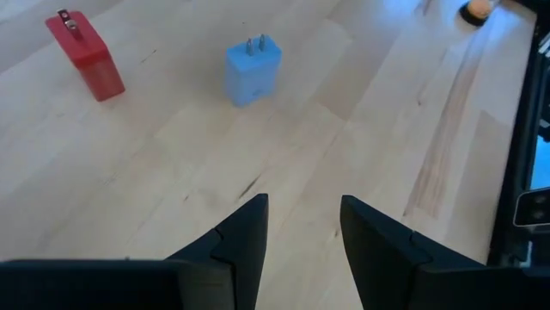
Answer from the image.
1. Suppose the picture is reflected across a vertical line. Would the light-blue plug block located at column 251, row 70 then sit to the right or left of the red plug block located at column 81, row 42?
Left
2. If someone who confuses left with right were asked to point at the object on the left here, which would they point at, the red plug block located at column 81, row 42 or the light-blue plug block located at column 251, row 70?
The light-blue plug block
